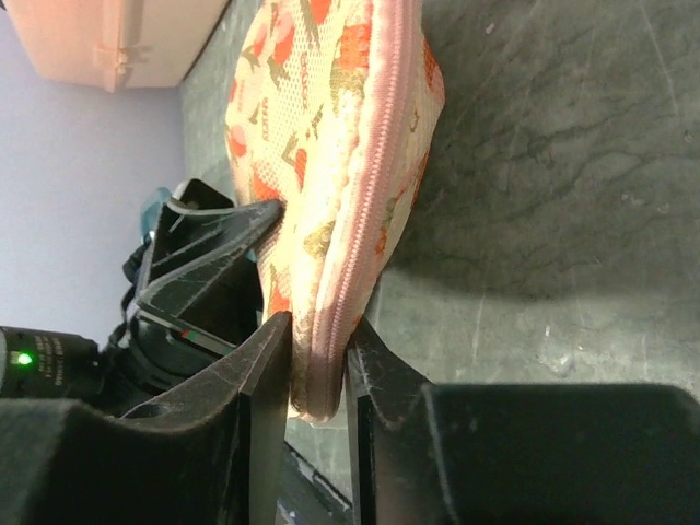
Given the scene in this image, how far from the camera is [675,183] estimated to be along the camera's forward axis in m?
0.128

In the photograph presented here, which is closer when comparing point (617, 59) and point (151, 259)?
point (617, 59)

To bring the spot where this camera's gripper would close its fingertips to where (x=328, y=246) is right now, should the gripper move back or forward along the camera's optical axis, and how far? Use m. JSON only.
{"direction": "back", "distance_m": 0.036}

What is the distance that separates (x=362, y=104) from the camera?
10.9 cm

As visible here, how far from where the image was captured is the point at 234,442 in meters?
0.075

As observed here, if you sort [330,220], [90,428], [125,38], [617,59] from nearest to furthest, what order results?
[90,428] < [330,220] < [617,59] < [125,38]

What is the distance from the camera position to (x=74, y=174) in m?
0.749

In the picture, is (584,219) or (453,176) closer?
(584,219)

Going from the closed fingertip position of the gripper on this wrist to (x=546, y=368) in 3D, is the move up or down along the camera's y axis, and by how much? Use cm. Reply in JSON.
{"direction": "down", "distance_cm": 2.0}

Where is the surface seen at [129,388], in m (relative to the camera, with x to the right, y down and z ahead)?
(-0.135, 0.077, 0.286)

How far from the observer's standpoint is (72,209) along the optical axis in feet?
2.449

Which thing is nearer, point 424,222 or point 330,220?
point 330,220

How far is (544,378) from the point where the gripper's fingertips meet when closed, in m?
0.086

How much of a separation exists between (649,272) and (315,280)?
0.096m

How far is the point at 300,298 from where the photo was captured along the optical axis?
11.8cm

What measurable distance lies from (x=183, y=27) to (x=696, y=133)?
54.1 centimetres

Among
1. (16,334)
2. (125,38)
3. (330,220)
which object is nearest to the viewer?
(330,220)

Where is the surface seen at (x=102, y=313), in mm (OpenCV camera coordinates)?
(-408, 84, 766)

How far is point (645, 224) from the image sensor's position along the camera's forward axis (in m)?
0.136

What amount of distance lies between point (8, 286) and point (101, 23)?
0.449 metres

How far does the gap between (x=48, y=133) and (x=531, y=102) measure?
796 millimetres

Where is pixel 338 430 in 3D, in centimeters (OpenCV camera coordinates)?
(-0.8, 11.7, 33.2)

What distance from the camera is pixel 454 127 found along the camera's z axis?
20.3 cm

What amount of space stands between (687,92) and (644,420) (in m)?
0.126

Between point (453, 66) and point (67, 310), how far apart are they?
2.468 ft

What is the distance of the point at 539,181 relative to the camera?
167 millimetres

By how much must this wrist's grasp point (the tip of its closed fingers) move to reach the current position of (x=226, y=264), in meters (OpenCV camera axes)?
(-0.050, -0.017, 0.079)
